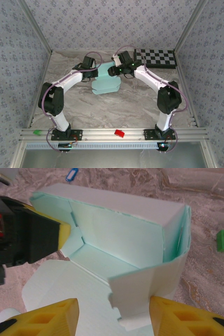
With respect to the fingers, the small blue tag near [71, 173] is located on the left.
